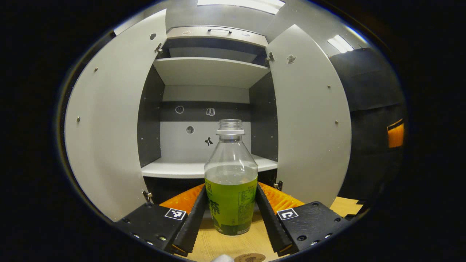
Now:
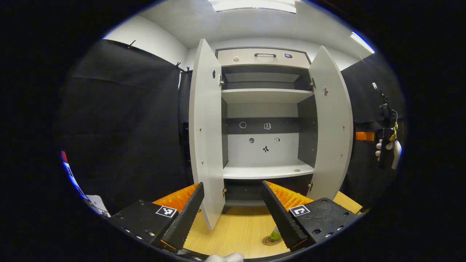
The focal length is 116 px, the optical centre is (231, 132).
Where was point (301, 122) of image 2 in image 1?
[253, 109]
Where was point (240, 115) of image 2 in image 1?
[178, 99]
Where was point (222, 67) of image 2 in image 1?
[168, 39]
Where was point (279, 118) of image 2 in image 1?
[226, 103]
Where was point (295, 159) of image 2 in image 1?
[248, 154]
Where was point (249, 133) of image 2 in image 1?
[188, 120]
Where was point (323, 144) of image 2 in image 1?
[289, 123]
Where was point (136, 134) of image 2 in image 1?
out of view
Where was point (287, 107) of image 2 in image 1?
[236, 93]
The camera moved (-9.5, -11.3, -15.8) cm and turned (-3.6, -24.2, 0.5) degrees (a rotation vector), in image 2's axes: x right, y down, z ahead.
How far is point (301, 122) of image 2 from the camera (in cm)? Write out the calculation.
In image 1: (253, 109)
Lens distortion: too large to triangulate
Estimated depth ~ 65.2 cm
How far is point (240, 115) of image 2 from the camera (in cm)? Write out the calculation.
In image 1: (178, 99)
Lens distortion: too large to triangulate
Estimated depth ~ 74.4 cm
